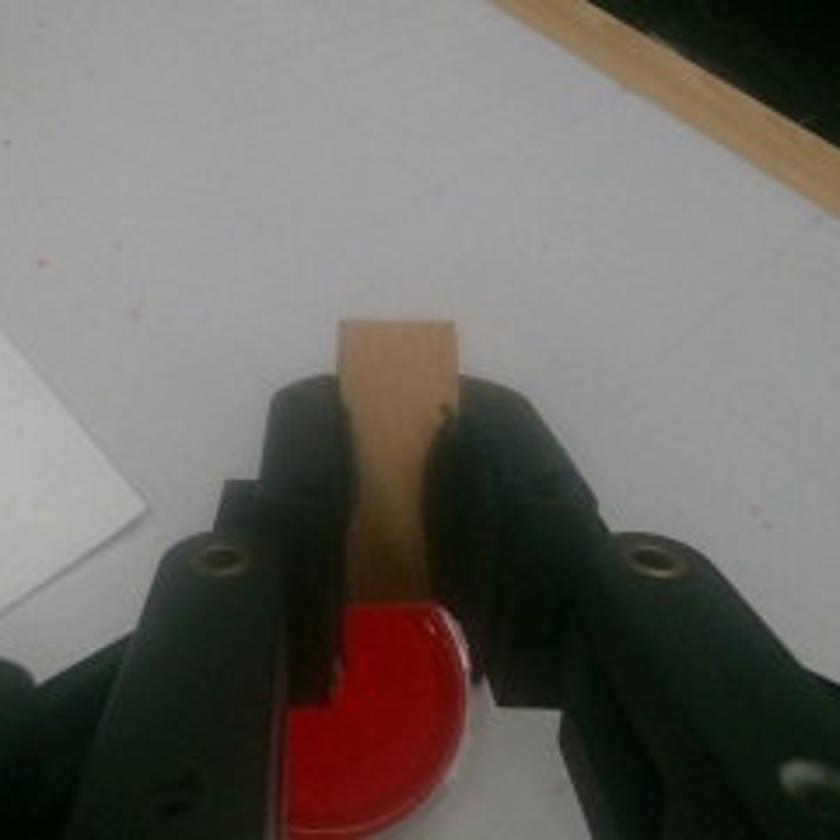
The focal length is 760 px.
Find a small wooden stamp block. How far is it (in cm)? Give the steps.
Pixel: (397, 397)
Endpoints: (399, 323), (399, 600)
Size in pixels = 600 - 323 = 277 px
Actual size: about 3.9 cm
Depth = focal length * actual size / size in pixels = 760 * 3.9 / 277 = 10.7 cm
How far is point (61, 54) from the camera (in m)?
0.36
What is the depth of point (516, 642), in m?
0.08
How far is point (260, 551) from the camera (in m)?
0.07
